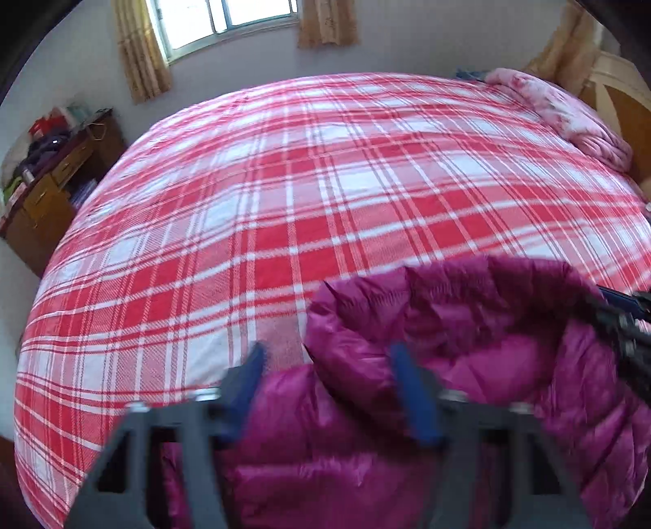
[INFO] farther of the point at column 455, row 296 and the point at column 236, row 130: The point at column 236, row 130.
[INFO] viewer distance to the point at column 437, row 200: 246 millimeters.
[INFO] the point at column 281, row 377 depth: 142 millimeters.
